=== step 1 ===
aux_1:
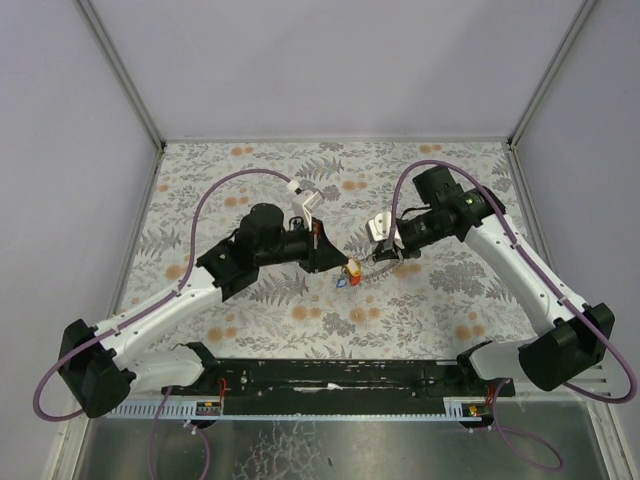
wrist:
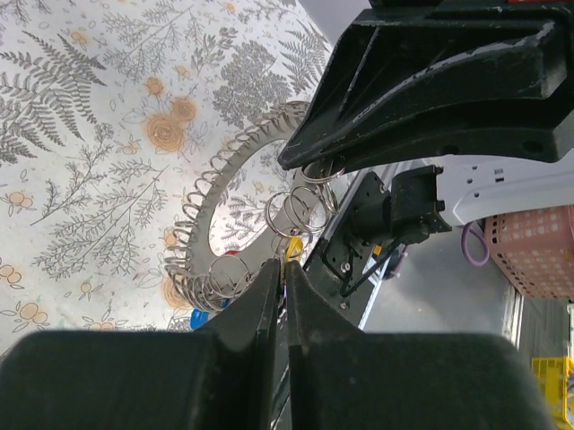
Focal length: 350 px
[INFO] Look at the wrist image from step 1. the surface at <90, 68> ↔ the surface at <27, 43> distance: 5.2 cm
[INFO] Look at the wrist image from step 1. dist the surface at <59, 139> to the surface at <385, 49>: 30.3 cm
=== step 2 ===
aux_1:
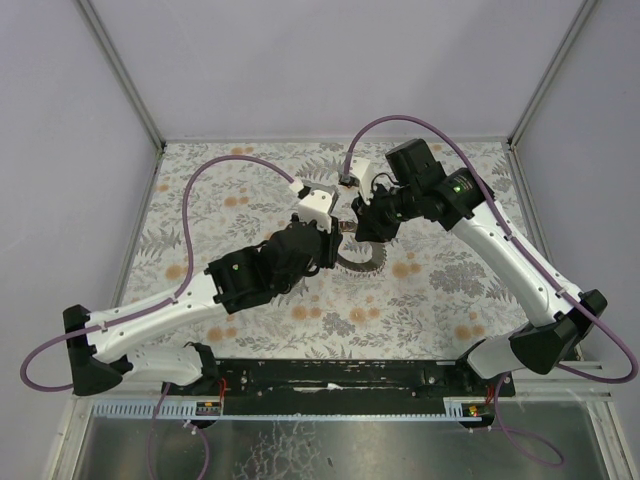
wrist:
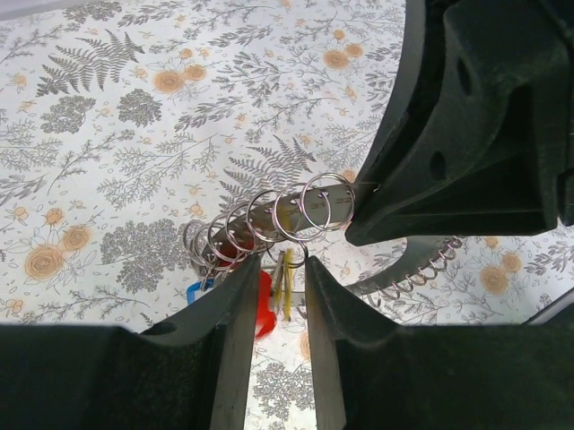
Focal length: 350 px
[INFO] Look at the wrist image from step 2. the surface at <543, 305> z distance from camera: 46.7 cm
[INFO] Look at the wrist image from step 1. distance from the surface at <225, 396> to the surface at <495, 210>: 43.5 cm
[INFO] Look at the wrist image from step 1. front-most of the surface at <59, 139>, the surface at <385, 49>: The surface at <385, 49>
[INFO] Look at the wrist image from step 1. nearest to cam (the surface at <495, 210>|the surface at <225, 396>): The surface at <225, 396>
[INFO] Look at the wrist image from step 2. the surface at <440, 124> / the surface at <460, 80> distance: 1.8 cm
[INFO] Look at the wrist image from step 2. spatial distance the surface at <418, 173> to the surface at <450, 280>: 40.5 cm
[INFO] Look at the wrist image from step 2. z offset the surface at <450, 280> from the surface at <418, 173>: 35.3 cm
